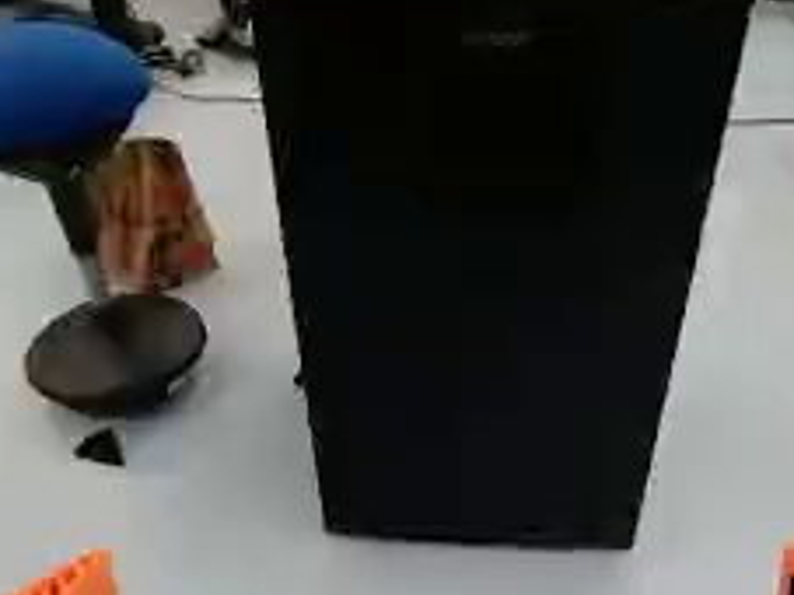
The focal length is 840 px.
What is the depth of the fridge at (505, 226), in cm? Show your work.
True size: about 44.2 cm
Endpoints: (281, 214), (700, 238)
Size in the image = sqrt((700 - 281)^2 + (238 - 214)^2) = 420 px
Distance from the camera = focal length * true size / size in the image = 840 * 44.2 / 420 = 88.4 cm
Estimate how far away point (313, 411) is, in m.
1.076
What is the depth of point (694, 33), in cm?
74.1
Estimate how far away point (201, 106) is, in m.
2.457
